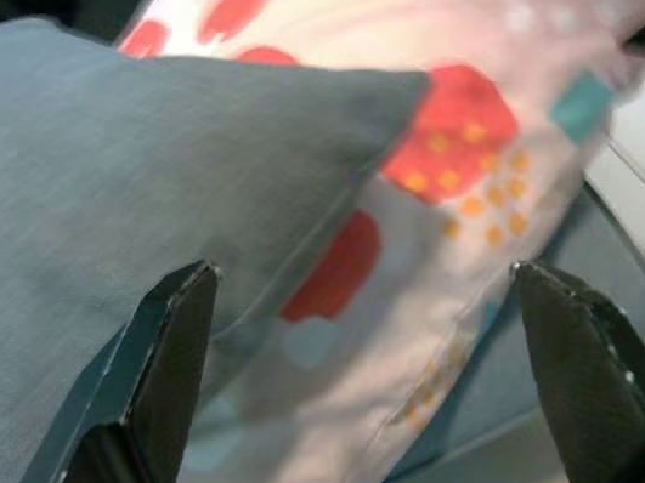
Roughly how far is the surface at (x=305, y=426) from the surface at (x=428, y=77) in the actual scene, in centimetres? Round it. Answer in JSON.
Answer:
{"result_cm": 16}
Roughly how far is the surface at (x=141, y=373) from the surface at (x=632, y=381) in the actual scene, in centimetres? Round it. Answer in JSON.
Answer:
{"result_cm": 7}
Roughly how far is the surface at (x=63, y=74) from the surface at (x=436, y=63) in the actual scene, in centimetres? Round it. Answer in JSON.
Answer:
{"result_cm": 16}
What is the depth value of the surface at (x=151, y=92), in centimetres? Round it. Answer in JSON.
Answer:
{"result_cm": 17}
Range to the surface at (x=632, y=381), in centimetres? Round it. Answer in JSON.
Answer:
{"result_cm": 7}
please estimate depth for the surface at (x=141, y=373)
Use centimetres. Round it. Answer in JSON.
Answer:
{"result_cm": 7}
